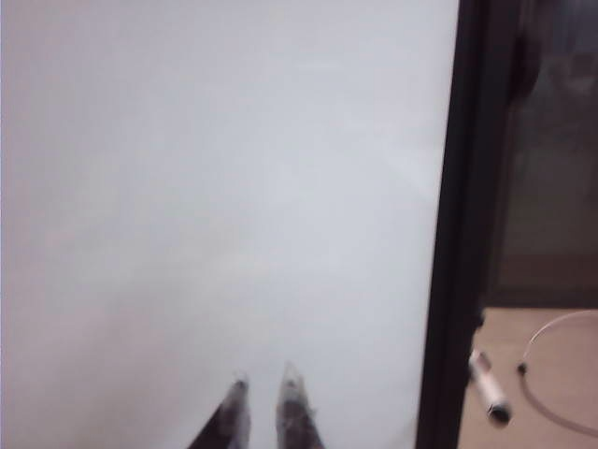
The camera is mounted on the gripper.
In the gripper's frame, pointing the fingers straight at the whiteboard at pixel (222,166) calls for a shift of 6.1 cm to the left and 5.7 cm down.
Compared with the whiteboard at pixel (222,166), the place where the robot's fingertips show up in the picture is lower.
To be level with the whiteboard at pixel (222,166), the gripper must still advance 24.9 cm.
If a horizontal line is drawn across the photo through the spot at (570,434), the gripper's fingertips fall above it.
